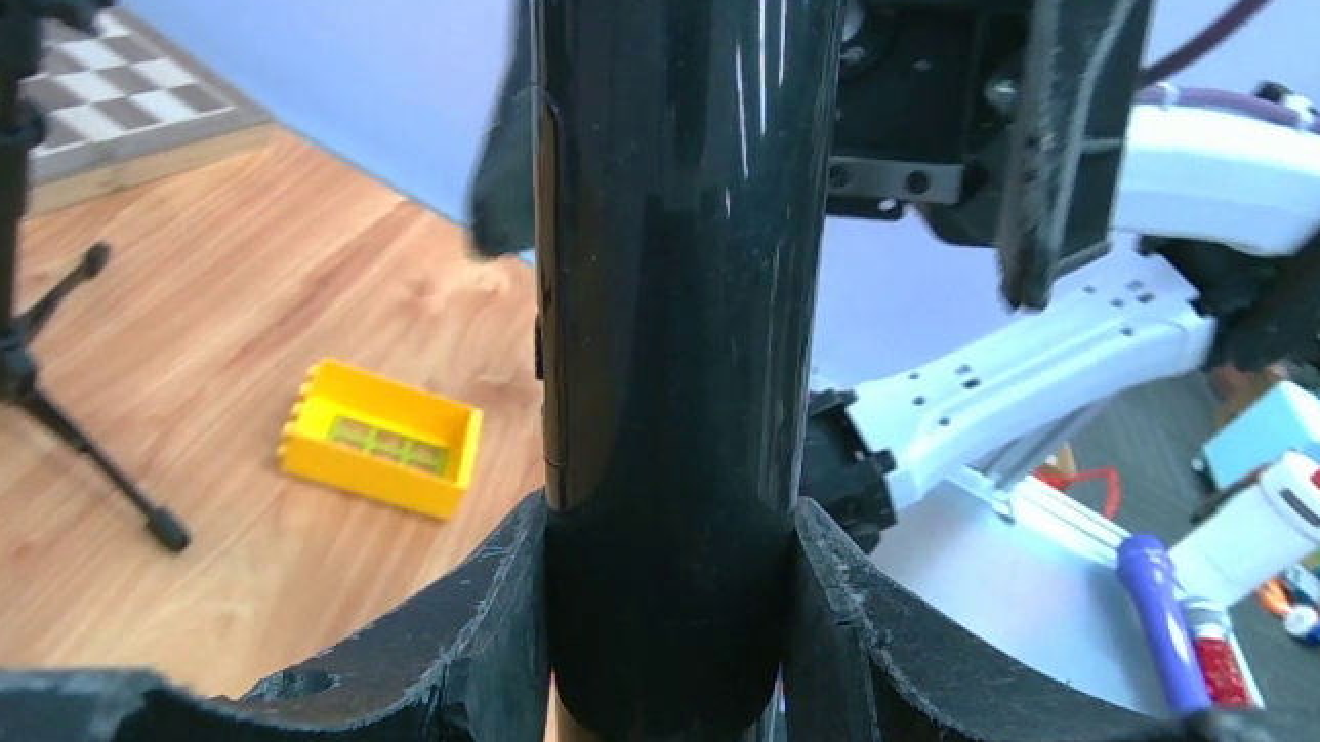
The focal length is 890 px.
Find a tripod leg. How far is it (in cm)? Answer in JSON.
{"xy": [160, 521], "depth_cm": 41.7}
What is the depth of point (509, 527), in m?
0.123
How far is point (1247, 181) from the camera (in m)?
0.393
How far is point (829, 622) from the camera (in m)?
0.096
